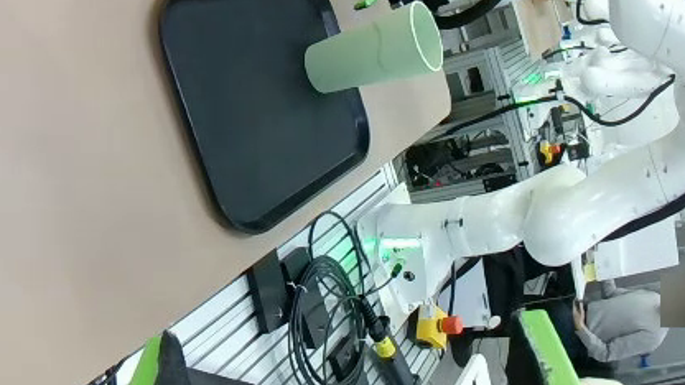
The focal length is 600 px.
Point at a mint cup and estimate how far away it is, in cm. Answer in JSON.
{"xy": [394, 46], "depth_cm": 68.1}
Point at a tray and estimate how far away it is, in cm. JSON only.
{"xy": [275, 140], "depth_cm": 67.0}
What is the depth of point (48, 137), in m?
0.433
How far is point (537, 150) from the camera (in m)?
2.549
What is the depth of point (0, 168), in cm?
39.4
